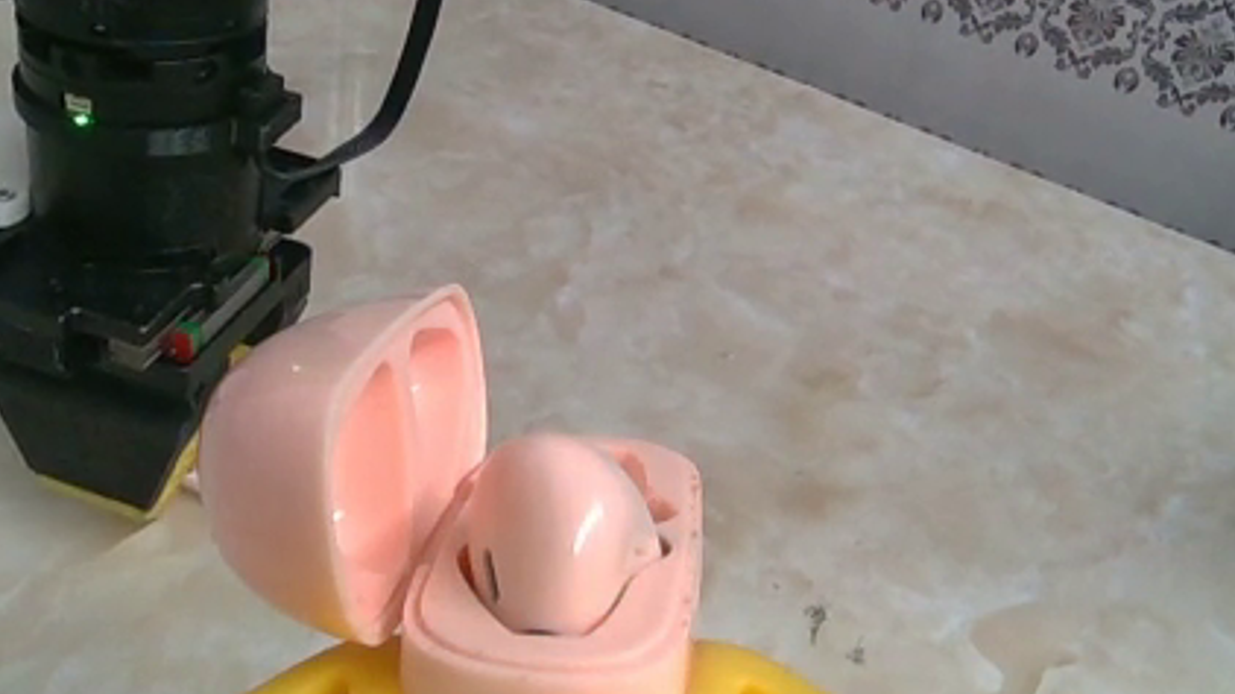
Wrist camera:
[request] What's the depth to the pink charging case? Roughly is fine.
[reply] Around 0.08 m
